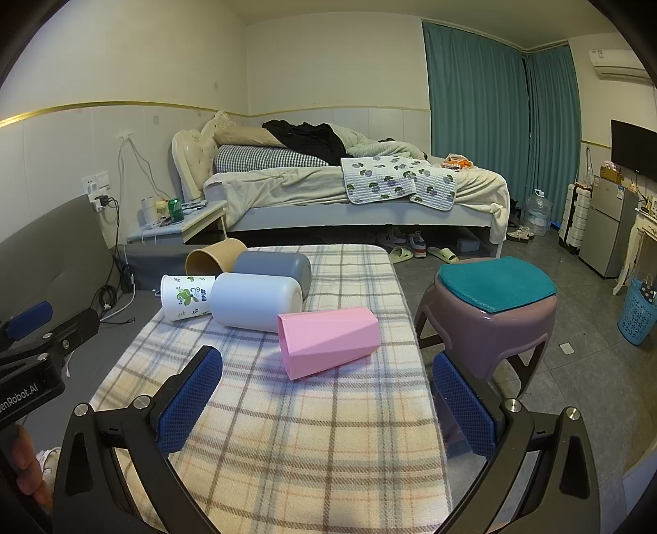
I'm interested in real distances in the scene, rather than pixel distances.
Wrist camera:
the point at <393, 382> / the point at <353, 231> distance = 153.4 centimeters
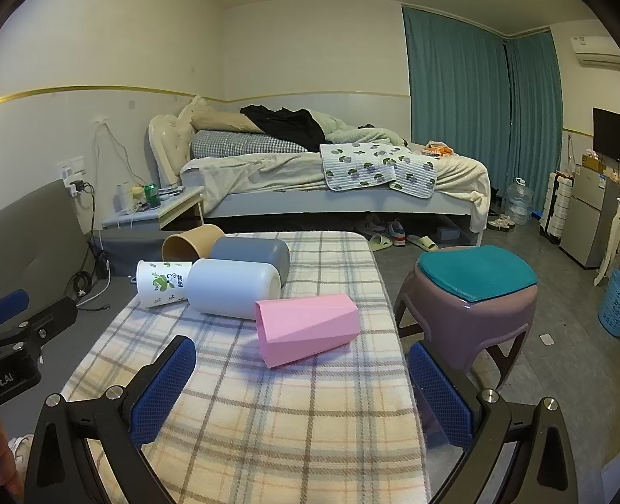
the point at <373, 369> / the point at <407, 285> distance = 33.6 centimeters
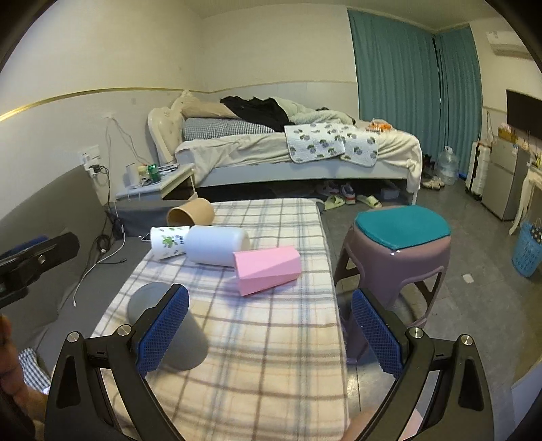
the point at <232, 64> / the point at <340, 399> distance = 321.8 centimeters
